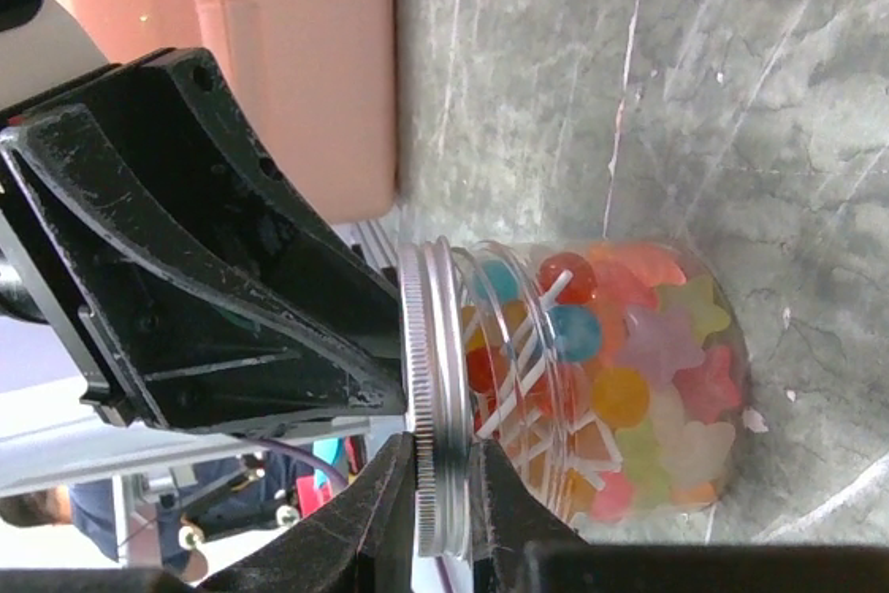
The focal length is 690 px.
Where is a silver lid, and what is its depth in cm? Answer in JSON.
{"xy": [431, 335], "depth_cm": 14.7}
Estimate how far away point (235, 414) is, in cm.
21.4
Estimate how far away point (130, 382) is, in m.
0.205
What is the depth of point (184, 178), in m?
0.219
